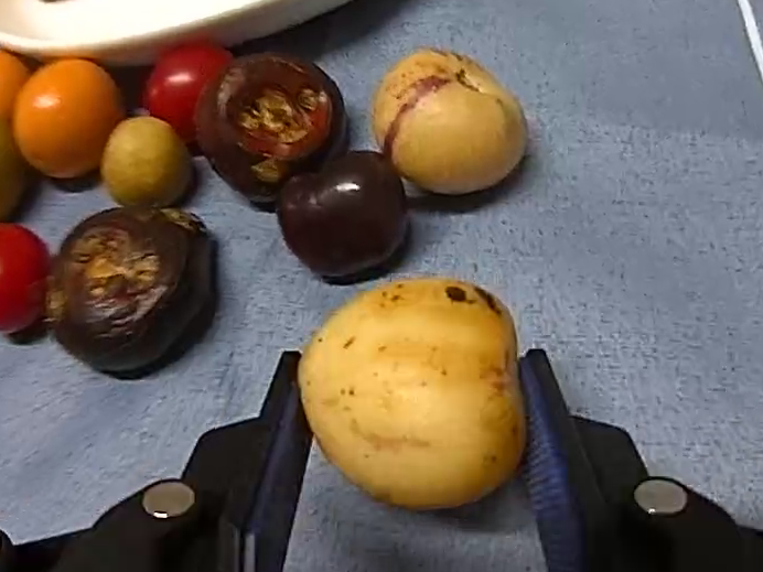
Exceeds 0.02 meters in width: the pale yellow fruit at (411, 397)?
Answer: yes
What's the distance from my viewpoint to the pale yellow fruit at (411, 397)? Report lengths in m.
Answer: 0.091
